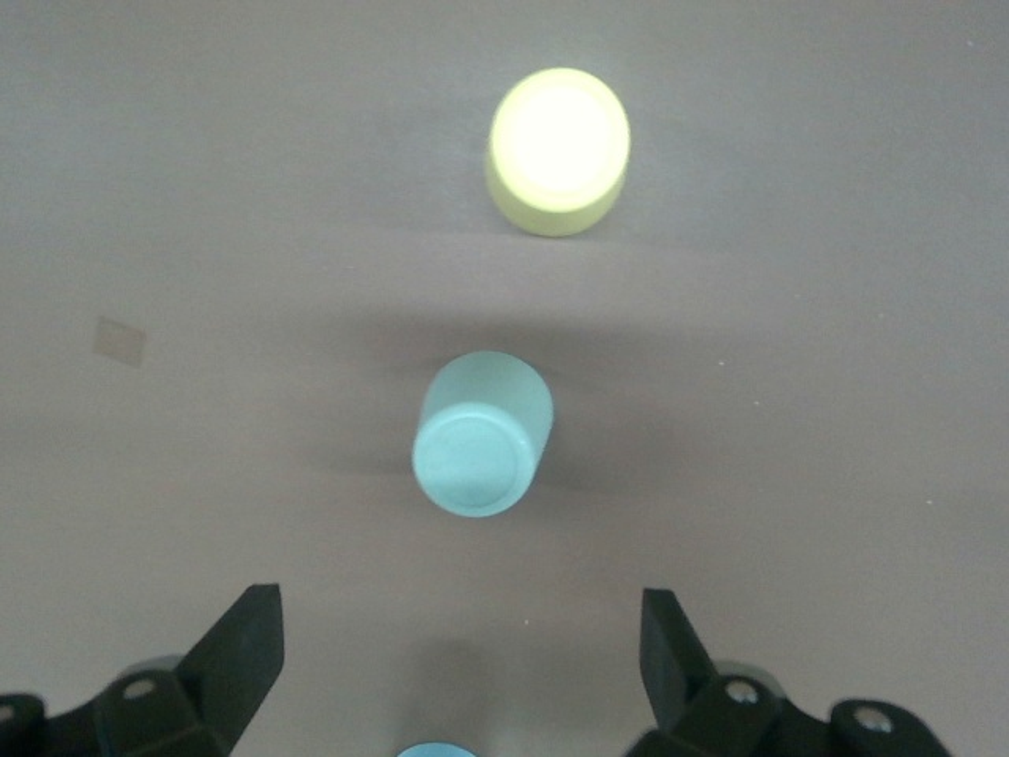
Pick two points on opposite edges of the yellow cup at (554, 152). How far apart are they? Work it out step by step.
Actual size ≈ 5.9 cm
Edges: (486, 152), (629, 152)
Size in the image = 629 - 486 = 143 px
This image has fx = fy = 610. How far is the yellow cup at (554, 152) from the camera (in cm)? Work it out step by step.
Distance from the camera = focal length * actual size / size in the image = 610 * 5.9 / 143 = 25.2 cm
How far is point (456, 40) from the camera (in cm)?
31.6
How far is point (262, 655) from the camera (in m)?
0.138
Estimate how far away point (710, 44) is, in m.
0.311
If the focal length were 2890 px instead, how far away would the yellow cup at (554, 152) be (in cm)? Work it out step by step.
Distance from the camera = focal length * actual size / size in the image = 2890 * 5.9 / 143 = 119.2 cm
